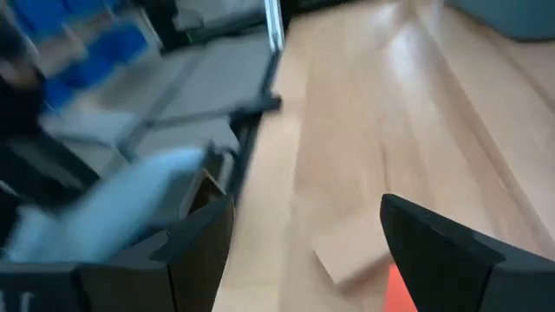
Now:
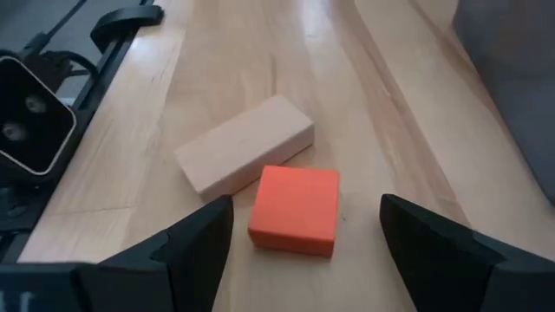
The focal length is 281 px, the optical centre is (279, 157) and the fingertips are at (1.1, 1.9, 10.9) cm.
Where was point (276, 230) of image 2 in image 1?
out of view
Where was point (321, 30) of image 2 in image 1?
[426, 114]
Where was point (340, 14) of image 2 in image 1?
[444, 95]
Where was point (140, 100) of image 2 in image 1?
[273, 187]
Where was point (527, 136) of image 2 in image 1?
out of view
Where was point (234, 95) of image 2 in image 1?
[351, 185]
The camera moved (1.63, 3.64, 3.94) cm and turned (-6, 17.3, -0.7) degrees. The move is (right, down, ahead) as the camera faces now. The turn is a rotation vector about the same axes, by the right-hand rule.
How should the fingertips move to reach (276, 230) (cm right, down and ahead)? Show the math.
In image 1: out of view, so can't triangulate
Depth by eye ≈ 10.1 cm
Right of the camera = (x - centre x) * depth / focal length = (276 - 279) * 10.1 / 281 = -0.1 cm
Down from the camera = (y - centre y) * depth / focal length = (230 - 157) * 10.1 / 281 = 2.6 cm
From the fingertips = (right, down, depth) - fingertips = (-0.1, 2.6, 10.1) - (1.1, 1.9, 10.9) = (-1.2, 0.7, -0.8) cm
Between the fingers? yes
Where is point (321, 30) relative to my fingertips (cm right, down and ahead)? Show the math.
In image 1: (426, 114)
Lens distortion: small
Corrected for the turn = (426, 114) rotated by (6, -17.3, 0.7) degrees = (333, 90)
Disparity in y = 90 - 30 = 60 px
Pixels from centre = 90 - 157 = -67 px
Depth = (focal length * move down - pixels from centre * move ahead) / disparity = (281 * 3.64 - (-67) * 3.94) / 60 = (1022.84 - (-263.98)) / 60 = 1286.82 / 60 = 21.4 cm
Right of the camera = (x - centre x) * depth / focal length = (321 - 279) * 21.4 / 281 = 3.2 cm
Down from the camera = (y - centre y) * depth / focal length = (30 - 157) * 21.4 / 281 = -9.7 cm
From the fingertips = (right, down, depth) - fingertips = (3.2, -9.7, 21.4) - (1.1, 1.9, 10.9) = (2.1, -11.6, 10.5) cm
Between the fingers? no
